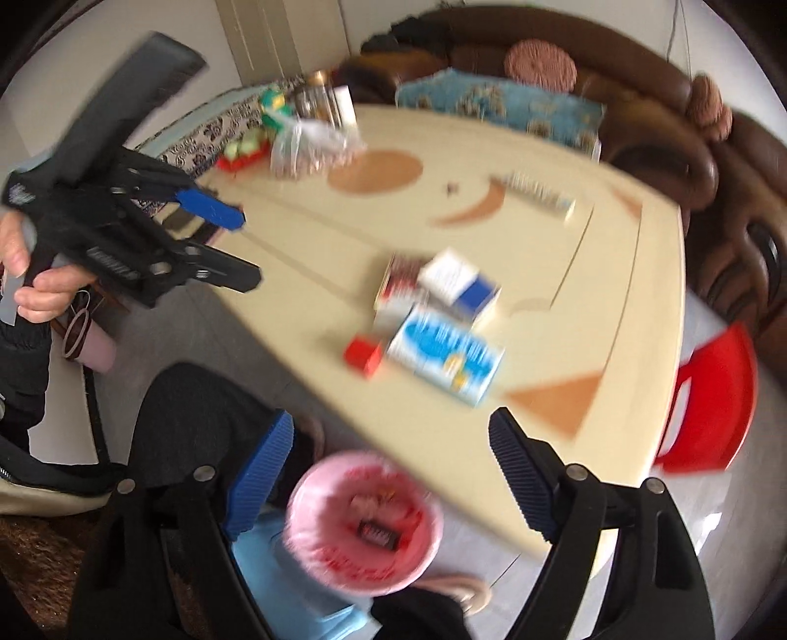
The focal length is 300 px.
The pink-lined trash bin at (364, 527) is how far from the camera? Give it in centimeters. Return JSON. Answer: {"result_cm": 59.0}
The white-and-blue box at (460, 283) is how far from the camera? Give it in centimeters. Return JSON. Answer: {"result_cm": 34.3}
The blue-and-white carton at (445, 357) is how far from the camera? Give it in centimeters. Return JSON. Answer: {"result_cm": 30.6}
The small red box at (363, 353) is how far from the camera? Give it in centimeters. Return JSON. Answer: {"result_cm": 31.6}
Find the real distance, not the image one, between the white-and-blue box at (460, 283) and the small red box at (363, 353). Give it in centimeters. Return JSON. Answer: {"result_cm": 13.8}
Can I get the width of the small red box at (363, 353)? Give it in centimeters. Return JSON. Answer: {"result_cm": 4.1}
